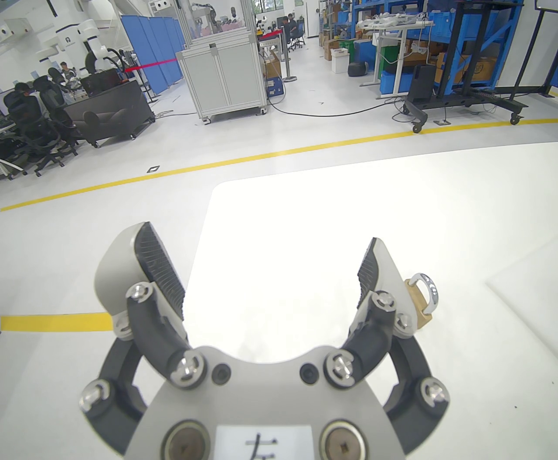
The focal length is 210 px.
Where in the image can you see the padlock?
(421,300)

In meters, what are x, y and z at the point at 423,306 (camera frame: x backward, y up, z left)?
(-0.227, -0.085, -0.170)

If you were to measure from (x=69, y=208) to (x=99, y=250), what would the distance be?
1.03 metres

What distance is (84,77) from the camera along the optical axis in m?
2.84

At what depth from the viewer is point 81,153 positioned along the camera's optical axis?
3240 millimetres

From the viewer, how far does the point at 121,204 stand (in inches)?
74.17

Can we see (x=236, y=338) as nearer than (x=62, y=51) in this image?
Yes

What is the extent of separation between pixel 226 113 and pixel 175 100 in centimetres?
232.7

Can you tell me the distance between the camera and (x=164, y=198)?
1827 mm

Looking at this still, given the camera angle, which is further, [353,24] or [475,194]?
[353,24]

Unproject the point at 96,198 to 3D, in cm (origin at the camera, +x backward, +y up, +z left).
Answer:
(-205.9, 32.7, 180.1)

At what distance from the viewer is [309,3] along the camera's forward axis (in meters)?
5.87

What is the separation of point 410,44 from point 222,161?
8.902 feet

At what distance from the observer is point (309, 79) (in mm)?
3812

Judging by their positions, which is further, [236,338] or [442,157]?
[442,157]

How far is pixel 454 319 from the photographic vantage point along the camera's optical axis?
0.726 ft

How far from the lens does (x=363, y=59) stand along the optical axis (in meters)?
3.51

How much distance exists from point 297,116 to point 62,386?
10.113ft
